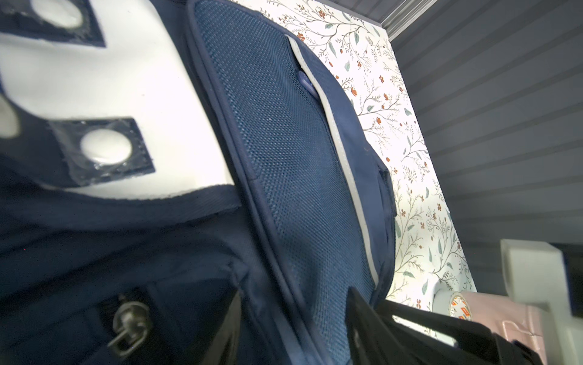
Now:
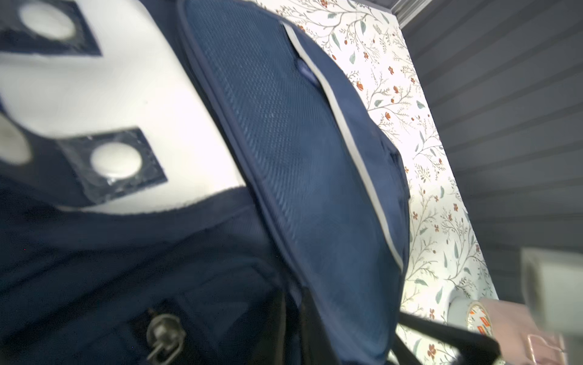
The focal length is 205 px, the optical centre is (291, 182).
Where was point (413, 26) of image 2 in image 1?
[401, 40]
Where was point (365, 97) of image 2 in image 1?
[358, 102]
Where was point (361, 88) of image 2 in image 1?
[355, 94]
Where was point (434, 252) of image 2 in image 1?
[421, 247]
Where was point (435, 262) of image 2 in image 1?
[421, 256]
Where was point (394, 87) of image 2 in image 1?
[385, 94]
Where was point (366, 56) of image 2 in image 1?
[359, 64]
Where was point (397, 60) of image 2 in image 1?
[386, 70]
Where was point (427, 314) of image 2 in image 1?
[414, 304]
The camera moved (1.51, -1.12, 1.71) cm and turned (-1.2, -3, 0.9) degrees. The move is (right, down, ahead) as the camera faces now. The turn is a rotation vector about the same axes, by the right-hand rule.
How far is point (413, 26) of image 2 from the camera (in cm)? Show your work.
Same point in image 1: (401, 40)
Lens distortion: small, but non-square pixels can throw off triangulation
Depth by eye ≈ 51.3 cm
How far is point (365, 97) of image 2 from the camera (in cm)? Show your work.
Same point in image 1: (358, 102)
Lens distortion: small
With the camera's turn undone = (358, 102) rotated by (1.2, 3, -0.9) degrees = (369, 94)
Shift in x = 369 - 365 = 4 px, too small to triangulate
Depth by eye ≈ 34.9 cm
